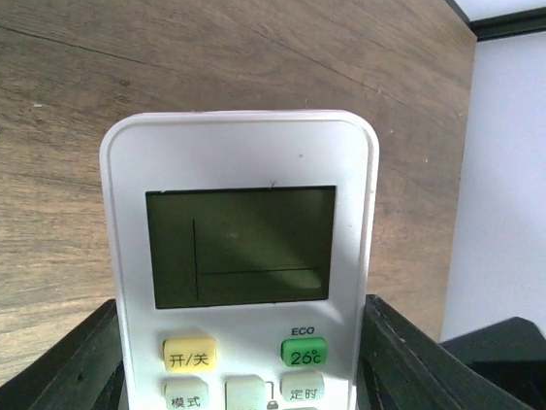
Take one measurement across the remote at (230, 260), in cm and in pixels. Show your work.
Physical size ≈ 5.2 cm
Edge pixels: (112, 260), (368, 260)
Size in pixels = 368 − 112 = 256 px
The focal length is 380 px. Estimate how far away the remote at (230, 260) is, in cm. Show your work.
Distance from the camera = focal length × physical size / size in pixels = 380 × 5.2 / 256 = 7.7 cm
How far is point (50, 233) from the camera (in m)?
0.201
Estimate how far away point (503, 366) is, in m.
0.142
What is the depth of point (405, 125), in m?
0.478
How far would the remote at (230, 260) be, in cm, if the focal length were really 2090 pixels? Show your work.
Distance from the camera = focal length × physical size / size in pixels = 2090 × 5.2 / 256 = 42.5 cm
